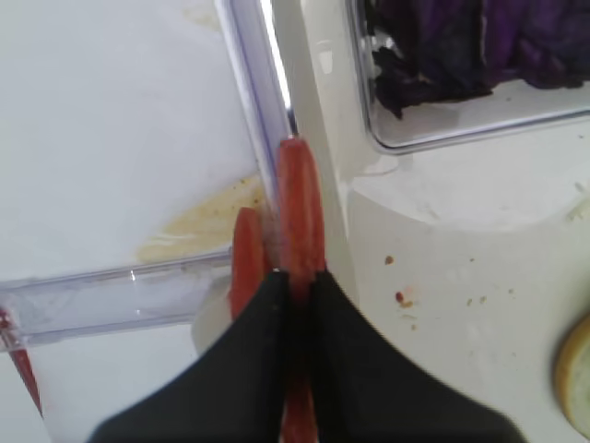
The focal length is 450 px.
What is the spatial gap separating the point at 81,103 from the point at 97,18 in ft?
0.121

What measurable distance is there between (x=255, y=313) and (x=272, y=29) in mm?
125

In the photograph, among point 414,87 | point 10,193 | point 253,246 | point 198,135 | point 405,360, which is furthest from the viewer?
point 10,193

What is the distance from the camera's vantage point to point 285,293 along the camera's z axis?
0.103 metres

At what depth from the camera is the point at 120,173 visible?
0.209 meters

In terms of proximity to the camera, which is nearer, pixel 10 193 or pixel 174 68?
pixel 174 68

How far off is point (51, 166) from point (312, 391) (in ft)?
0.554

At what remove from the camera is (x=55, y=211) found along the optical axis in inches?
8.65

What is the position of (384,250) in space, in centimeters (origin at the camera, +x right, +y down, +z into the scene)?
(4.0, 2.3, 20.6)

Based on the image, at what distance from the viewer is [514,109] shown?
6.97 inches

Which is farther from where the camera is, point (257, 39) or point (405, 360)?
point (257, 39)

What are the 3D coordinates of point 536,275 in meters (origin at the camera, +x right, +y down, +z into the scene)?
(0.106, 0.033, 0.202)

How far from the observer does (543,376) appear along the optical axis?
0.719ft

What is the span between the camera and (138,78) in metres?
0.192

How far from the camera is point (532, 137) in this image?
181 millimetres

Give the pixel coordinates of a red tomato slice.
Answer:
(300,204)

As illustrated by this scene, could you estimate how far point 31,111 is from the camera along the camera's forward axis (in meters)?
0.203

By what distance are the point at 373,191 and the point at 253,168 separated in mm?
54
